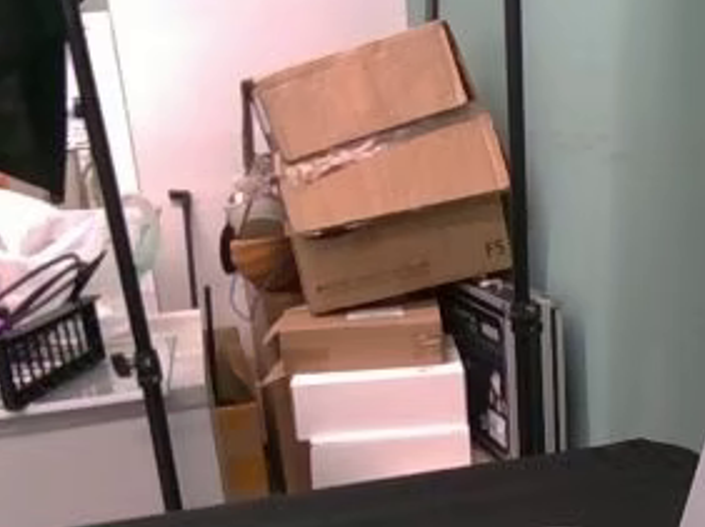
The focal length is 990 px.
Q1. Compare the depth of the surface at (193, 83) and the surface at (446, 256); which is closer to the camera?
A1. The surface at (446, 256)

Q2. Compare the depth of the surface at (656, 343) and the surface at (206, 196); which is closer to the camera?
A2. The surface at (656, 343)

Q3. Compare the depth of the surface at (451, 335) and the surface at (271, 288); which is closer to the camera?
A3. The surface at (451, 335)

